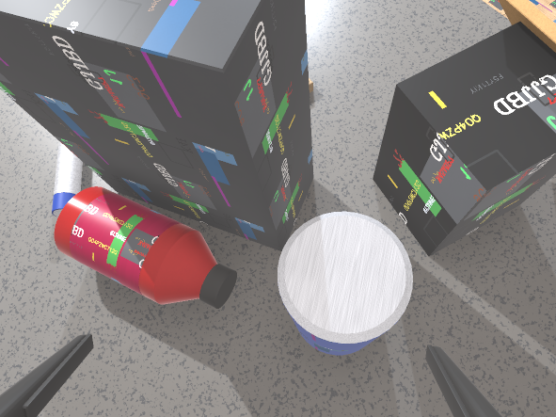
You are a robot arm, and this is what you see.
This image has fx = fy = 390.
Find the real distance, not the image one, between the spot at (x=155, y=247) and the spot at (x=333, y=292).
6 inches
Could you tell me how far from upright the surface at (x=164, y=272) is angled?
52°
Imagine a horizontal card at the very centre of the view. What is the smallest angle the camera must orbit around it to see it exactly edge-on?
66°
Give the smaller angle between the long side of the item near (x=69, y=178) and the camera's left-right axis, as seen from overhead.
83°
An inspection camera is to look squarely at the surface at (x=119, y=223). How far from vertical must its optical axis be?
12°
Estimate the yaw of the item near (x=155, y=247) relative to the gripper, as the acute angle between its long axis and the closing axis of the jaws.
24°
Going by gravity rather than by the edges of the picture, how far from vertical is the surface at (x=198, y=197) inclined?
0°
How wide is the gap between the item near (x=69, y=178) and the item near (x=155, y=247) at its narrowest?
1 inch
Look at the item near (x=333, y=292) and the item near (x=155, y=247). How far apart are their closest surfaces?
2 inches
